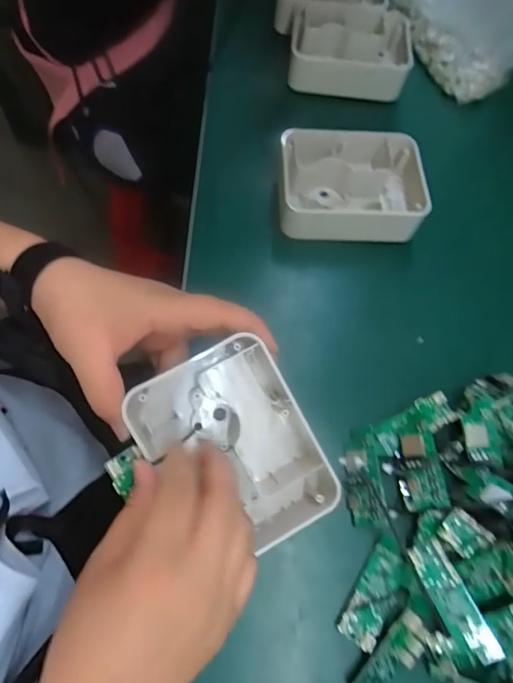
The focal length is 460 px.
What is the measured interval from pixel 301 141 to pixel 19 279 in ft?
0.935

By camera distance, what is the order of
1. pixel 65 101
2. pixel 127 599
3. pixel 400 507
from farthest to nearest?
1. pixel 65 101
2. pixel 400 507
3. pixel 127 599

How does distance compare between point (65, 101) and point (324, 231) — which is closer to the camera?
point (324, 231)

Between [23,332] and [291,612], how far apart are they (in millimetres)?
266

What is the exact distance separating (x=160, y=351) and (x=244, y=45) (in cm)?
41.6

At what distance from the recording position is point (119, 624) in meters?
0.206

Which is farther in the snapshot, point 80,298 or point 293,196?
point 293,196

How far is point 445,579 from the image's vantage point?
0.996 ft

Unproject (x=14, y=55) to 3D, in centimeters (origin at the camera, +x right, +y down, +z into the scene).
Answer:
(-65.0, -76.5, 118.6)

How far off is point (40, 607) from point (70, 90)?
63.4 centimetres

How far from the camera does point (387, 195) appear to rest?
1.448 feet

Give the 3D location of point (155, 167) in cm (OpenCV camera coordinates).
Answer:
(-16.9, -28.8, 74.4)

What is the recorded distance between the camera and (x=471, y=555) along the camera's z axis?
0.305 metres

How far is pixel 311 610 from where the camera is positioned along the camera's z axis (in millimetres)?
305

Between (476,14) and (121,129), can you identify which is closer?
(476,14)

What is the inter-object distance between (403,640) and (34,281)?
331 millimetres

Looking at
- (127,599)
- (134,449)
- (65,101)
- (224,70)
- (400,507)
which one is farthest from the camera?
(65,101)

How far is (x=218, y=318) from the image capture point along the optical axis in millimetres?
293

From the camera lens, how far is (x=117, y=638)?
20.4 centimetres

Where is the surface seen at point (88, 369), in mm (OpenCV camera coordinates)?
(-108, 18, 288)

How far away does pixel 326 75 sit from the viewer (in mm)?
483

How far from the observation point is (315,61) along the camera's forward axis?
0.472 metres

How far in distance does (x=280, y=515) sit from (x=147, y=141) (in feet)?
1.958
